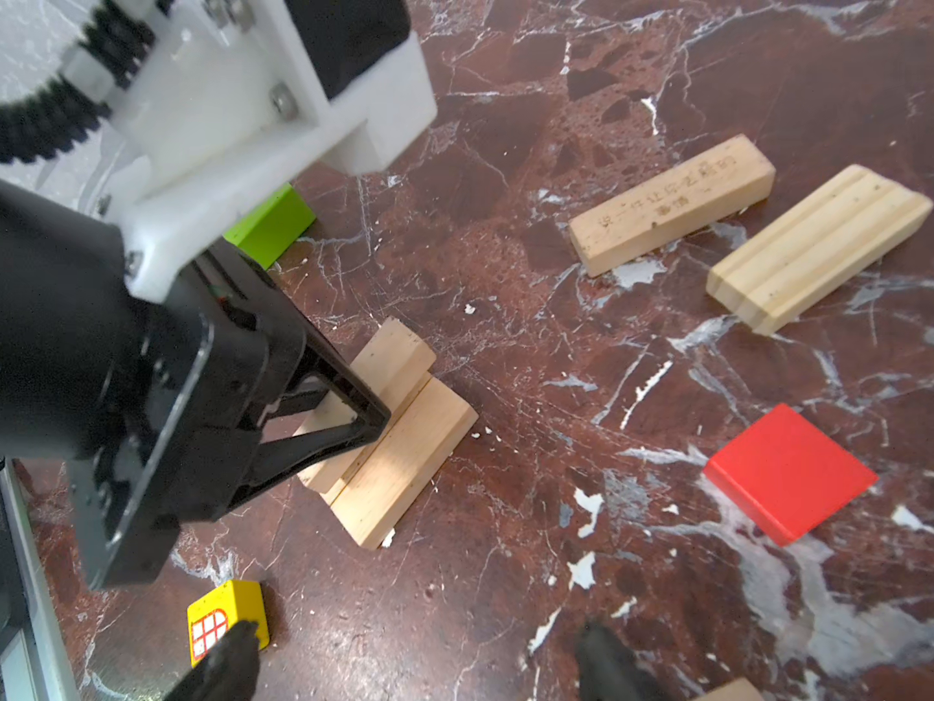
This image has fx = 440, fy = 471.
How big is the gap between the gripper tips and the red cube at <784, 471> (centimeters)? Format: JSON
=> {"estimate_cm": 12.8}
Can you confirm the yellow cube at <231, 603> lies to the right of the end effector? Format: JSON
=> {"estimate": false}
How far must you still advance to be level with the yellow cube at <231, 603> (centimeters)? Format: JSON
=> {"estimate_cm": 7.8}
